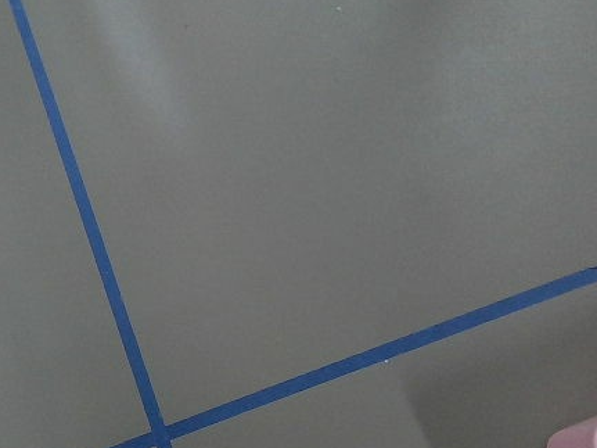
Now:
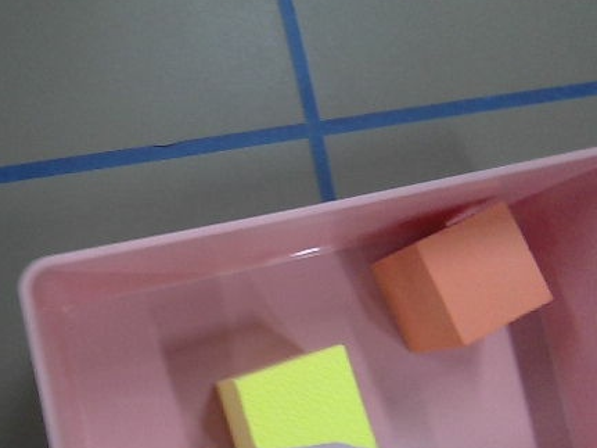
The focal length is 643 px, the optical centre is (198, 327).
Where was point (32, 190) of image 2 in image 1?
[483, 334]
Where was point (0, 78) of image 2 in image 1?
[430, 242]
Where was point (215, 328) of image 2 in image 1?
out of view
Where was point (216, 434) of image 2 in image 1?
out of view
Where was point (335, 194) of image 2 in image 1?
out of view
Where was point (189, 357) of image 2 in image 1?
out of view
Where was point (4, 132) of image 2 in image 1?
[445, 288]
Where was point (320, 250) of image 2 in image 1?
out of view
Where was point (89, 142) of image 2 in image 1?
[525, 279]
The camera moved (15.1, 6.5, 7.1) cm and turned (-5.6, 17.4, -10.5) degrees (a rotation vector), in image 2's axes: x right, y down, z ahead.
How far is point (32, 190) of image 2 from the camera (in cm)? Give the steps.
Match in image 1: (483, 334)
Lens distortion: small
Without the rotation = (483, 334) rotated by (5.6, -17.4, 10.5) degrees = (272, 304)
Parallax in x = 272 - 32 = 240 px
Pixels from centre = 272 - 198 = 74 px
Depth = (focal length × move right - pixels from centre × move ahead) / parallax = (643 × 15.1 - 74 × 7.1) / 240 = (9709.3 - 525.4) / 240 = 9183.9 / 240 = 38.3 cm
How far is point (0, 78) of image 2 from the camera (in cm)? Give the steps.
Match in image 1: (430, 242)
Lens distortion: small
Without the rotation = (430, 242) rotated by (5.6, -17.4, 10.5) degrees = (244, 209)
Parallax in x = 244 - 0 = 244 px
Pixels from centre = 244 - 198 = 46 px
Depth = (focal length × move right - pixels from centre × move ahead) / parallax = (643 × 15.1 - 46 × 7.1) / 244 = (9709.3 - 326.6) / 244 = 9382.7 / 244 = 38.5 cm
